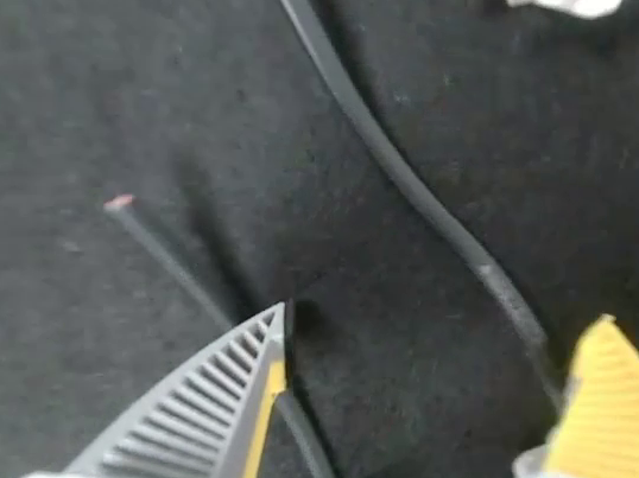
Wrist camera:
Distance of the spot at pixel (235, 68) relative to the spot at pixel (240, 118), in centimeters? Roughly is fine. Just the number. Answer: 1
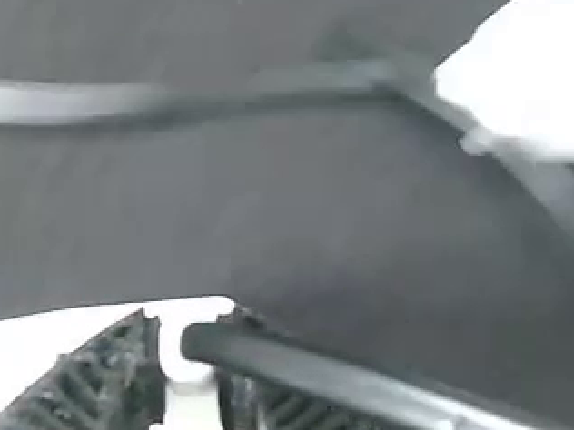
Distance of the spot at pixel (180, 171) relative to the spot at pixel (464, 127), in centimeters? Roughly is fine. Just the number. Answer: 7
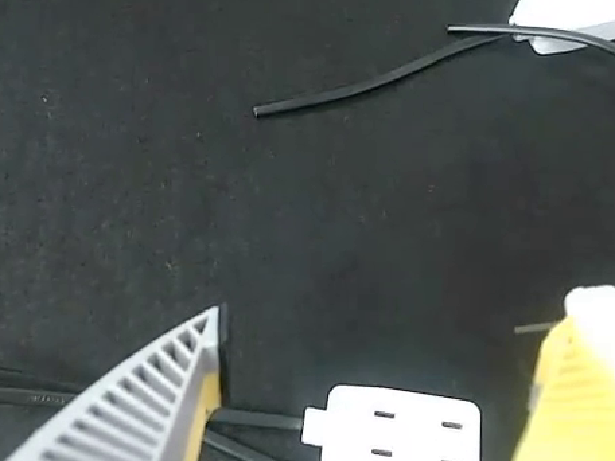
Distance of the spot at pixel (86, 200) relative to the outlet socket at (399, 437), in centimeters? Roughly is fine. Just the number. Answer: 14
